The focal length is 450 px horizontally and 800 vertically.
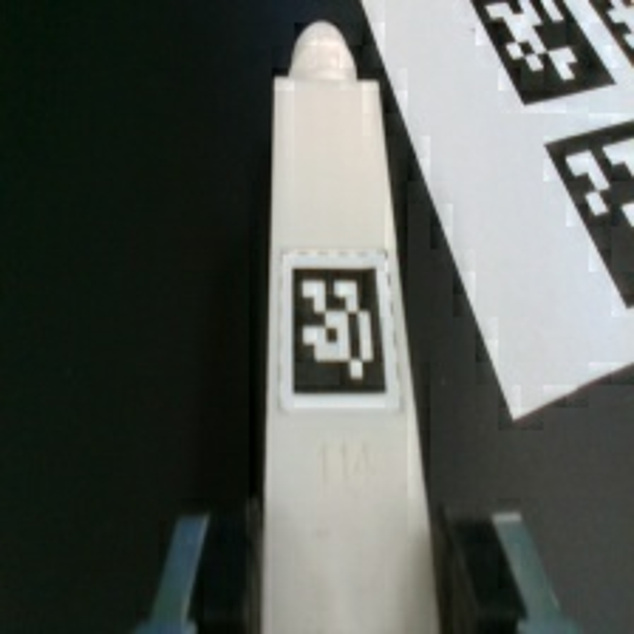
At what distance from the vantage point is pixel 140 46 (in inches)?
7.13

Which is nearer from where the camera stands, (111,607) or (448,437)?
(111,607)

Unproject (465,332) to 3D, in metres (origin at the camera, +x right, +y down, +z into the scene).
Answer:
(0.044, 0.004, 0.137)

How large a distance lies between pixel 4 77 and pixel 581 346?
0.210 meters

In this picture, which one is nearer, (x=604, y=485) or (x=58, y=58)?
(x=604, y=485)

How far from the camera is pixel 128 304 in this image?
0.134 metres

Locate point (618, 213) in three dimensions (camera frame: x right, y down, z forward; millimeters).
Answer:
(107, -20, 162)

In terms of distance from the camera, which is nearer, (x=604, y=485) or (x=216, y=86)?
(x=604, y=485)

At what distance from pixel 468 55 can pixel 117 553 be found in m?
0.170

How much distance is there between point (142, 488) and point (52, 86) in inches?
4.22

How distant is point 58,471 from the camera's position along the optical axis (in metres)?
0.113

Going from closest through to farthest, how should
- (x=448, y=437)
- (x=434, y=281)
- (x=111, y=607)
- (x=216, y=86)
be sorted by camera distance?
(x=111, y=607), (x=448, y=437), (x=434, y=281), (x=216, y=86)

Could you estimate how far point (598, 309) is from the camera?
0.472 ft

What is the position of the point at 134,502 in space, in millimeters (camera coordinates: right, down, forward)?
(-46, 27, 112)

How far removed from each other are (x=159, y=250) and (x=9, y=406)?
0.046 m

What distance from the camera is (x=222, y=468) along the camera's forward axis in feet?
0.381

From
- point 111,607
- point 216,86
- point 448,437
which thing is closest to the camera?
point 111,607

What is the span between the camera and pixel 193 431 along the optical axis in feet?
0.393

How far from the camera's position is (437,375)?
0.429 ft

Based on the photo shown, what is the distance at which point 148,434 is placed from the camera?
0.118 meters

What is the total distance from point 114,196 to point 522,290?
0.443 feet

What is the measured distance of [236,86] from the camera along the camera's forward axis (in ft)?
0.577

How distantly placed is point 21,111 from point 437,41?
16.5cm
